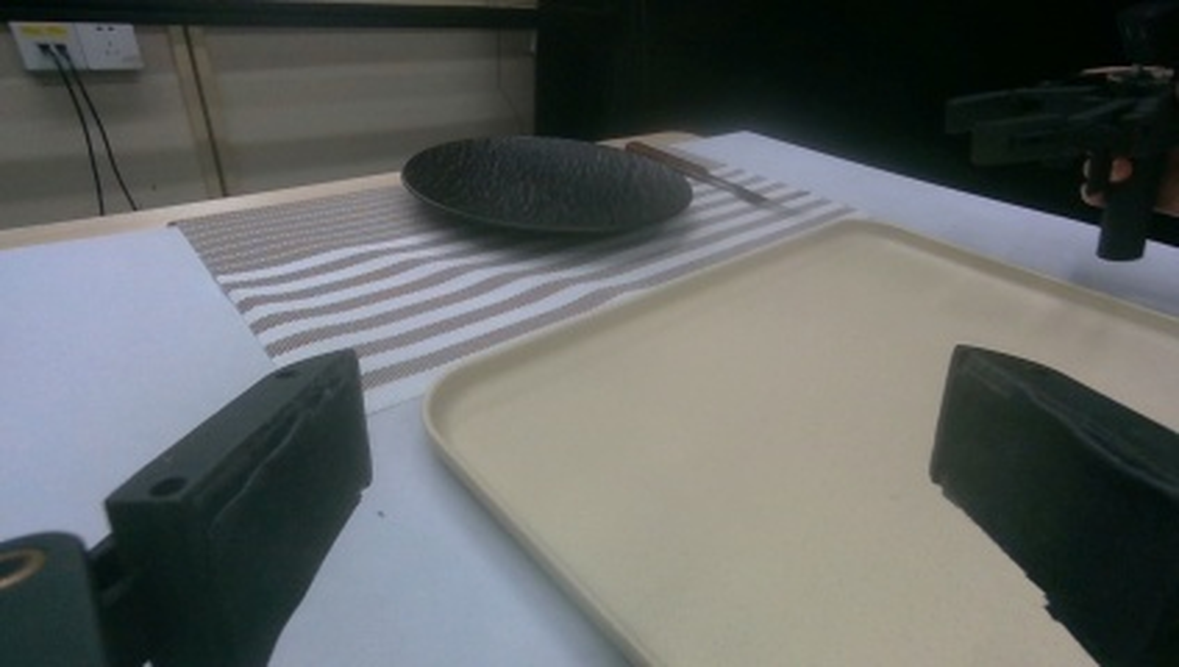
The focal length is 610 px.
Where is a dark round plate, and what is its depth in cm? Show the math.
Position in the image: (543, 184)
Edge pixels: (404, 170), (689, 198)
Span in the image = sqrt((689 - 404)**2 + (198 - 170)**2) = 286 px
Real span ~ 20.4 cm
Depth = focal length * real span / span in the image = 610 * 20.4 / 286 = 43.5 cm
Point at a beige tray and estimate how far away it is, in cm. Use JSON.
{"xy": [690, 440], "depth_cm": 23.8}
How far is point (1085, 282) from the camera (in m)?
0.411
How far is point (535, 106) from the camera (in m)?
1.836
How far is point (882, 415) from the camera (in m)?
0.263
